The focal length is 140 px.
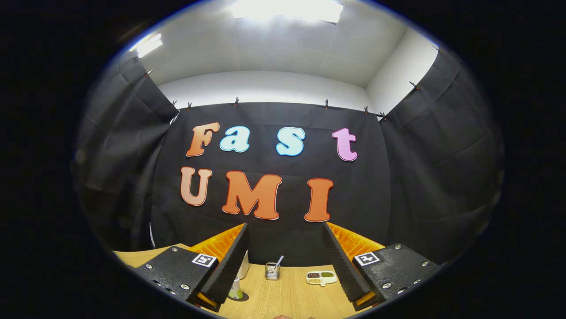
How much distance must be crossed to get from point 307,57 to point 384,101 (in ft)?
4.578

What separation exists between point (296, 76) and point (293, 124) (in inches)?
64.05

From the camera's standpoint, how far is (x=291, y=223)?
756 mm

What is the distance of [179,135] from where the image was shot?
1051 mm

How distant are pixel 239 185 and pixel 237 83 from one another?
1.961 metres

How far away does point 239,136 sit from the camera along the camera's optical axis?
3.213 feet

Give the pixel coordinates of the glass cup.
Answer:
[272,271]

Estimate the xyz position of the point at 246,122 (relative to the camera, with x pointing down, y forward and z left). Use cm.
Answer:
(-37.3, 103.7, 30.4)

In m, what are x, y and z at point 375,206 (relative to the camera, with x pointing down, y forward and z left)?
(0.303, 0.774, -0.572)

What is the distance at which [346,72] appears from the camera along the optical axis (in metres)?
1.792

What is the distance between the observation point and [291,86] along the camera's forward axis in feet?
6.087

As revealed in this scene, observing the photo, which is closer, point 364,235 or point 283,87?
point 364,235

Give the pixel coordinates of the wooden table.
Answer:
[287, 297]

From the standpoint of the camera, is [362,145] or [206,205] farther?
[362,145]

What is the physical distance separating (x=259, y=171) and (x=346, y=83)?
7.773ft

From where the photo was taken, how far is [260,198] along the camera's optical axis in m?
0.799

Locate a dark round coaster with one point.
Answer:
(241, 297)

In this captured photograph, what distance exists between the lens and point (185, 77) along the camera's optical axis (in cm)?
190.5

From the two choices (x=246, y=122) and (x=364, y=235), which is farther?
(x=246, y=122)

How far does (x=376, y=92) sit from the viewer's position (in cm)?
171.3
